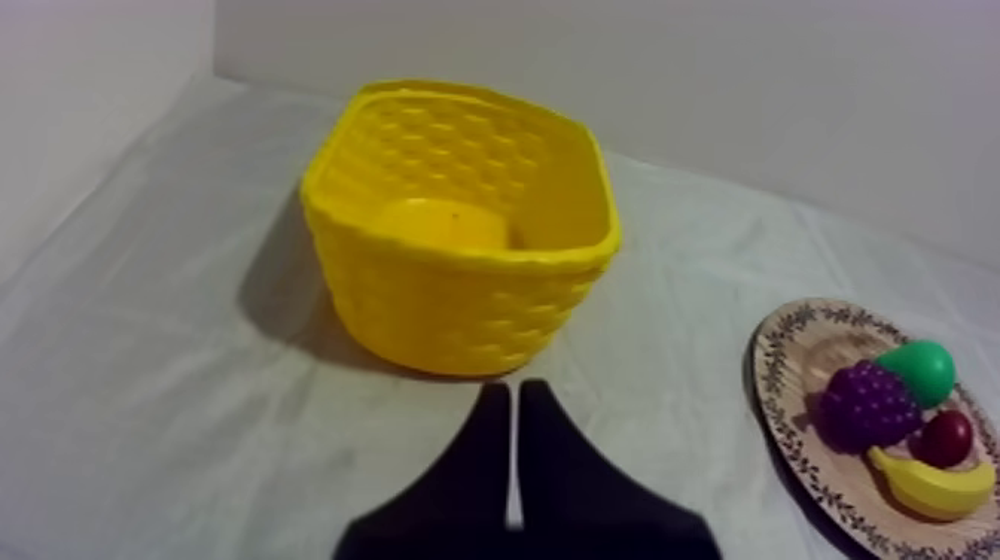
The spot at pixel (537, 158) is 6.8 cm above the work surface.
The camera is 28.2 cm above the work surface.
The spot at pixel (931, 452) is 1.8 cm above the work surface.
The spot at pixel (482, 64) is 7.6 cm above the work surface.
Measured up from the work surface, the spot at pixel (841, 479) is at 0.0 cm.
